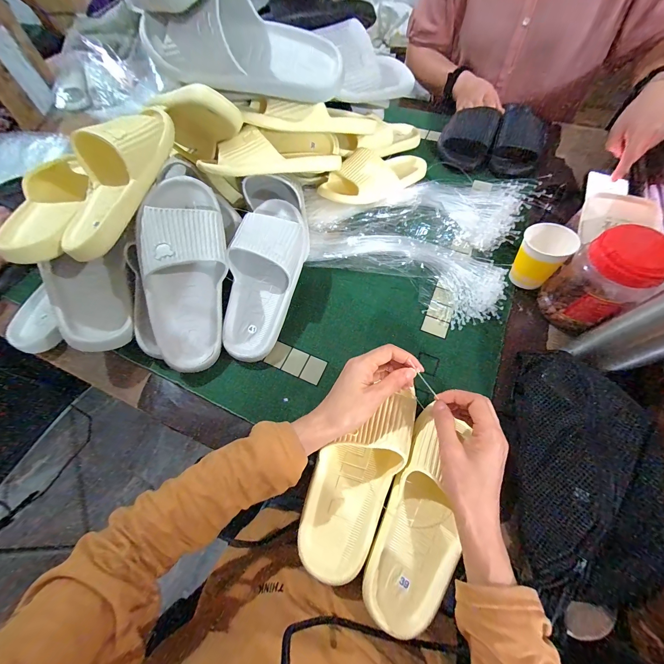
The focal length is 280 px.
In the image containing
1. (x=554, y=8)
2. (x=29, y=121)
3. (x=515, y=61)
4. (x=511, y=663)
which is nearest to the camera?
(x=511, y=663)

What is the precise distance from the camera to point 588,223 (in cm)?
45.4

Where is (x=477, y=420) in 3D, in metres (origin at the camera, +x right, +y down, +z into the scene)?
(0.148, 0.091, 0.290)

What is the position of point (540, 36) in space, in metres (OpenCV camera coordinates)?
(0.441, -0.627, 0.601)

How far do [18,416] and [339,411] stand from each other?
685mm

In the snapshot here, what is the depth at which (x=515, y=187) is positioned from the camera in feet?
1.721

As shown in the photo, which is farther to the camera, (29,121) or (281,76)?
(29,121)

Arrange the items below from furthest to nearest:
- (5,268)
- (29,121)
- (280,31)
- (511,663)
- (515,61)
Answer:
1. (29,121)
2. (515,61)
3. (5,268)
4. (280,31)
5. (511,663)

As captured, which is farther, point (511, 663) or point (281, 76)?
point (281, 76)

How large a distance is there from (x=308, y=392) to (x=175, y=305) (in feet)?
0.739

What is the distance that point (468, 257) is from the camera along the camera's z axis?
480mm

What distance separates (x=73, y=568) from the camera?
22.7 cm

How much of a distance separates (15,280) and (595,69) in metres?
1.235

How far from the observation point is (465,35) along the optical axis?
2.229ft

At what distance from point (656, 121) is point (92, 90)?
4.379 ft

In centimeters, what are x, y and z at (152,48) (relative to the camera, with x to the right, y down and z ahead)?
(-25.5, -40.3, 40.4)

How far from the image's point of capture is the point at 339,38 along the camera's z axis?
0.456m

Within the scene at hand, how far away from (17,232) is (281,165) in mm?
370

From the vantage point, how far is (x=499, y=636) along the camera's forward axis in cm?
23.2

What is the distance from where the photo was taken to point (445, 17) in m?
0.669

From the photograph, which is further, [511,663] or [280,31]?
[280,31]

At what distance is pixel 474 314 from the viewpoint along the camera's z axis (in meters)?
0.449

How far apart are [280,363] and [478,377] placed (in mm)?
297
